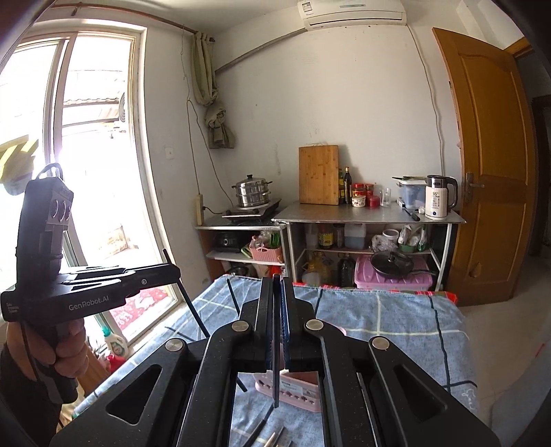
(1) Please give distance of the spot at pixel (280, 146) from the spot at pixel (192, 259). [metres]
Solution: 1.11m
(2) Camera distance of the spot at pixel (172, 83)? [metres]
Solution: 1.15m
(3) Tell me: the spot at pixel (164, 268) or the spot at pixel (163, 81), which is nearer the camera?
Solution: The spot at pixel (164, 268)
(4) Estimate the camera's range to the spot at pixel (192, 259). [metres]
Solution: 1.53m
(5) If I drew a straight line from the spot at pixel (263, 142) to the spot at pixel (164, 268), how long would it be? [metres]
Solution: 1.63m
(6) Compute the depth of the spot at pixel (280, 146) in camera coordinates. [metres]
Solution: 1.58m
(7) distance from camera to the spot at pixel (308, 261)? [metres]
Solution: 1.61m
